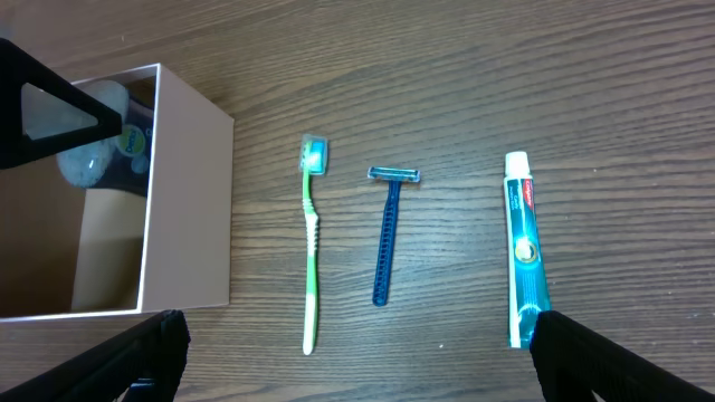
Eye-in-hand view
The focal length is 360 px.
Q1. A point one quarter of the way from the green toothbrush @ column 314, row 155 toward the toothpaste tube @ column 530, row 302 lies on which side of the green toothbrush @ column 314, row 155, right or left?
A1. right

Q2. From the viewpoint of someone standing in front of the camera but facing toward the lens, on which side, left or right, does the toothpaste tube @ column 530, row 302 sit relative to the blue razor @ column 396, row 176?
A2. left

